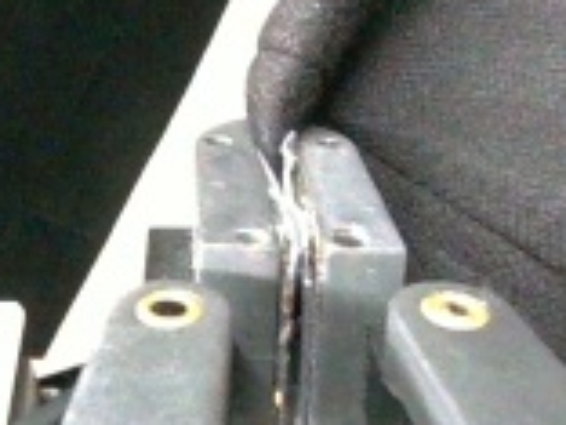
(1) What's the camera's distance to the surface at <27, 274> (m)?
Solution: approx. 1.37 m
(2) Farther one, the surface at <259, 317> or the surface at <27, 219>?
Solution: the surface at <27, 219>
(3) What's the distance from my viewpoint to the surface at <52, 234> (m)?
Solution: approx. 1.37 m
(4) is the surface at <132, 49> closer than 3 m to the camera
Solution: yep
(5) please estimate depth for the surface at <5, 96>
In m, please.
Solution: approx. 1.22 m
